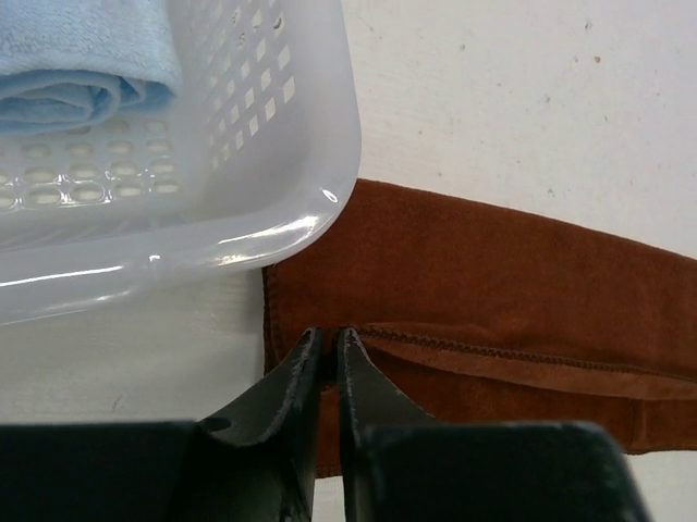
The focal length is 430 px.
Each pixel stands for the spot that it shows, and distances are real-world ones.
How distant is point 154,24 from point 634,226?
1.102 feet

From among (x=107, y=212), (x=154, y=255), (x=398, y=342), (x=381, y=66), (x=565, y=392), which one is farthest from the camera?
(x=565, y=392)

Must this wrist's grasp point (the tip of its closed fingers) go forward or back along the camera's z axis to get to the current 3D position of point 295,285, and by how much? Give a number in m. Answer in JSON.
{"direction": "forward", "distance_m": 0.062}

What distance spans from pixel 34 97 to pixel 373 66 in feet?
0.555

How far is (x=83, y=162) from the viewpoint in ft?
0.599

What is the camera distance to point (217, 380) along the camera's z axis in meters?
0.197

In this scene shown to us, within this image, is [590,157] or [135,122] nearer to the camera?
[135,122]

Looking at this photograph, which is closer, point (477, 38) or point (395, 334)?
point (395, 334)

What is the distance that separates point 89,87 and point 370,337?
0.158m

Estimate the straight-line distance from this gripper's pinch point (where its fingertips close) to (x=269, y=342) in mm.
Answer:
66

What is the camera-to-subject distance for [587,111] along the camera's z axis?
0.314 metres

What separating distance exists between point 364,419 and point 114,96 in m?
0.152

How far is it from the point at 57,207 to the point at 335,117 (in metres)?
0.136

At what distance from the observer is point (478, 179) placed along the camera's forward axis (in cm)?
26.8

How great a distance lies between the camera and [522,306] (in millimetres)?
261

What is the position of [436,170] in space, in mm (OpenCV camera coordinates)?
(49, -57, 256)

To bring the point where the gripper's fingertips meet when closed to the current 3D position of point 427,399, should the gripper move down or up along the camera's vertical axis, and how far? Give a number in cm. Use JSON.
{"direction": "down", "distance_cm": 5.0}

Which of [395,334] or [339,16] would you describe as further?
[395,334]

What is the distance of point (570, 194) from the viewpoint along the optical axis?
0.297m

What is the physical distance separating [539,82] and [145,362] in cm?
30.4

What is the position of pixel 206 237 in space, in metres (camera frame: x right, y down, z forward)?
(-0.036, -0.007, 0.102)

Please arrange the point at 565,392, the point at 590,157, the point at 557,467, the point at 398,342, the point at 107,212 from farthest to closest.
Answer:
the point at 590,157
the point at 565,392
the point at 398,342
the point at 107,212
the point at 557,467

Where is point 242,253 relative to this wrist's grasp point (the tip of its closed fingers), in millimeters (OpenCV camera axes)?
(-20, -27, -43)

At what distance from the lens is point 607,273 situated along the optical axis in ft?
0.958

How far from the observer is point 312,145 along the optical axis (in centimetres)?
11.9

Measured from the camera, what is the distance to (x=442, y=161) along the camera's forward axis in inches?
10.18

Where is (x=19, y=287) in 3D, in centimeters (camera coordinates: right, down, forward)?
(-7.0, 0.5, 8.8)
